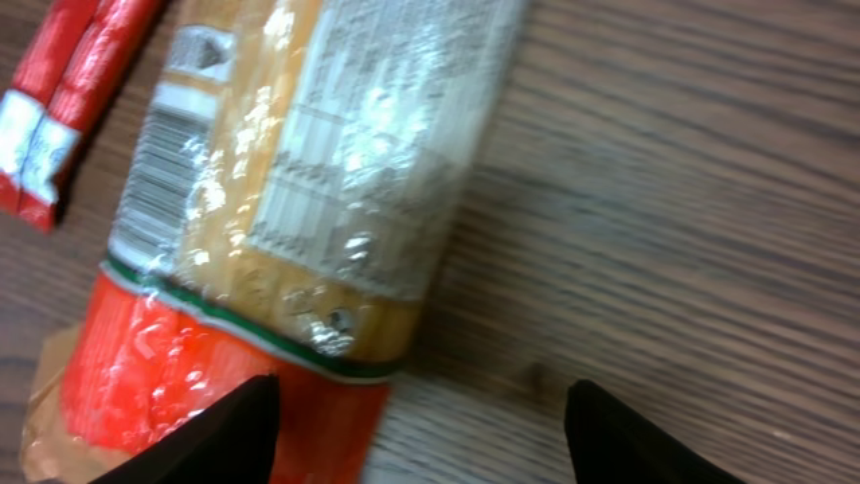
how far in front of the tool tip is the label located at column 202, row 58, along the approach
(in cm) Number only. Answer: 3.4
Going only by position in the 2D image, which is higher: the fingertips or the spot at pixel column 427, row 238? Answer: The spot at pixel column 427, row 238.
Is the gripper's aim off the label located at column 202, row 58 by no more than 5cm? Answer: No.
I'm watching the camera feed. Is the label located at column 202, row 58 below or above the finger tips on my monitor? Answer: Above.
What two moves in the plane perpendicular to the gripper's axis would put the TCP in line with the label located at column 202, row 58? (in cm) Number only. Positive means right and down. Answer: -5.1, -6.8
